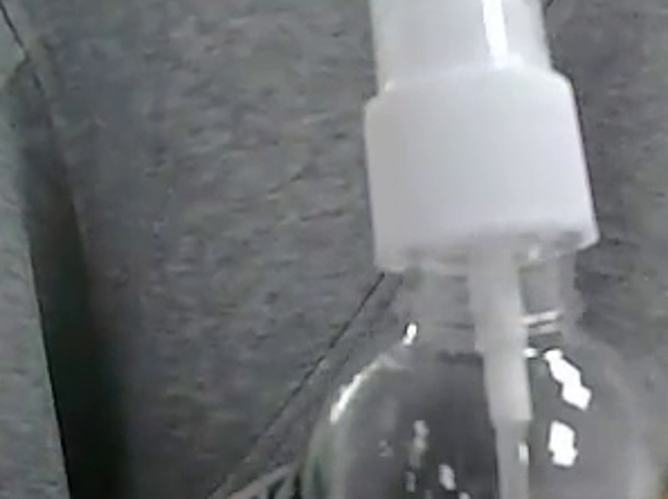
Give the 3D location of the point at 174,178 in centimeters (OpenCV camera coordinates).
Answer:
(-4.2, -1.9, 27.8)

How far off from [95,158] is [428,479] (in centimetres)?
19.4

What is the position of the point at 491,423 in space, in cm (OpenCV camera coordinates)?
(1.6, 1.7, 10.0)

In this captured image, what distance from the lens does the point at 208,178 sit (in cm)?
27.7

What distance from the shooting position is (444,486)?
104 mm

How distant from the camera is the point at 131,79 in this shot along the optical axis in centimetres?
27.3

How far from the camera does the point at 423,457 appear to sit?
10.5 cm

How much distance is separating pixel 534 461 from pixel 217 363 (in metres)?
0.192

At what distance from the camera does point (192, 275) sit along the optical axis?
282 millimetres

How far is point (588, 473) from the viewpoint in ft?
0.324

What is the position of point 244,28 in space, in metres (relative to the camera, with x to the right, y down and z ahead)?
(-0.023, -0.058, 0.271)

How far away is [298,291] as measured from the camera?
28.0 cm

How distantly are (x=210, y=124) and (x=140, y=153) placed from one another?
0.020 metres

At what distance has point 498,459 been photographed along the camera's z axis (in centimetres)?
10.0

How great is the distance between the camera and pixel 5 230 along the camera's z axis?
26.7 cm

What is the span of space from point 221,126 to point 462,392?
0.602ft

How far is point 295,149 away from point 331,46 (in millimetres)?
29
